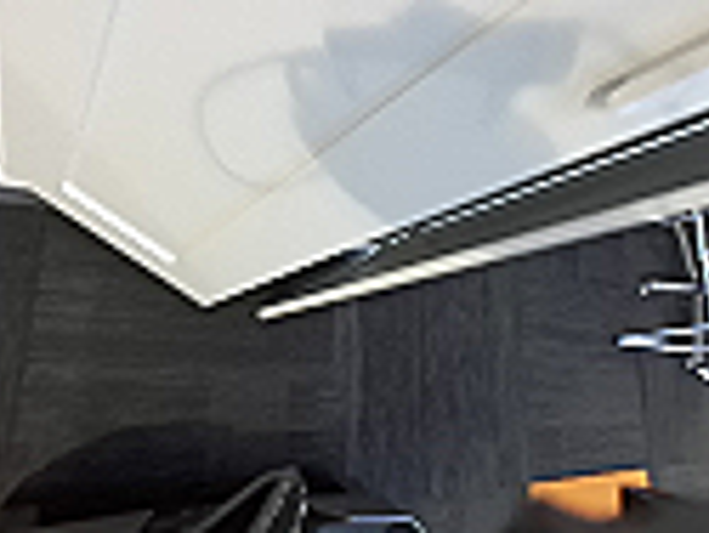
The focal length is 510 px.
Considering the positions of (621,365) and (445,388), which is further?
(621,365)

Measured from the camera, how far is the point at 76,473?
0.858 metres

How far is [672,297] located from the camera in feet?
7.237

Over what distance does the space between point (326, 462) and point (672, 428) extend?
5.245 ft

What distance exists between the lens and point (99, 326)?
0.926 meters

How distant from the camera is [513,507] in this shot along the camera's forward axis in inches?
54.43

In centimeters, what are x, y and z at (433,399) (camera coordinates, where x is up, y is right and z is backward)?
(-35.2, 21.0, -132.8)

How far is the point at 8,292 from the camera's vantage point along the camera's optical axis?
2.821 feet

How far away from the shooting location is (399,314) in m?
1.322

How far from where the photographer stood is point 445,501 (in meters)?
1.283

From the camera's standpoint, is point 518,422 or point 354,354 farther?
point 518,422

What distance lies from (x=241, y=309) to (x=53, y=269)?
0.353 meters

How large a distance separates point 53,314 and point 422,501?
3.040ft

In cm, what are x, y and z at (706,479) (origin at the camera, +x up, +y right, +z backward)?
(-88.4, 146.1, -205.2)

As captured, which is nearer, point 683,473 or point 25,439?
point 25,439

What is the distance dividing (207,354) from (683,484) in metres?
1.952

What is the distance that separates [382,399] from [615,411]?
1041mm

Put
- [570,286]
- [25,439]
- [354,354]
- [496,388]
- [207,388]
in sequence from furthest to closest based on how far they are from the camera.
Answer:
[570,286]
[496,388]
[354,354]
[207,388]
[25,439]

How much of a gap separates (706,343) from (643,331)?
1.506ft

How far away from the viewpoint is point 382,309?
129.7cm

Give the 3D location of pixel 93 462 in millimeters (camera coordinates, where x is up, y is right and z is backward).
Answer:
(-340, -452, -875)

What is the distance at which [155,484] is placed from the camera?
0.923 meters

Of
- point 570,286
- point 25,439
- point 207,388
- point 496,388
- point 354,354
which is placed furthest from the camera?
point 570,286
